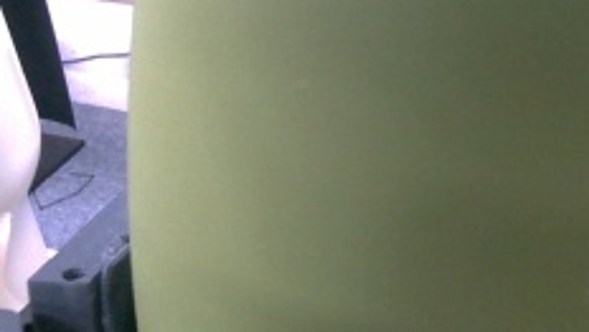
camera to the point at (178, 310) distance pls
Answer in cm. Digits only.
6.3
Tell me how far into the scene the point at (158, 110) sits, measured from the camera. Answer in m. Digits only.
0.058
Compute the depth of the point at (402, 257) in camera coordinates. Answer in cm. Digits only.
5.0
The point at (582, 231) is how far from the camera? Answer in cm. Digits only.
4.7
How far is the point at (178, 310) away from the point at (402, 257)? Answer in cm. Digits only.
2.8
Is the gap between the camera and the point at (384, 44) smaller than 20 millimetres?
No.
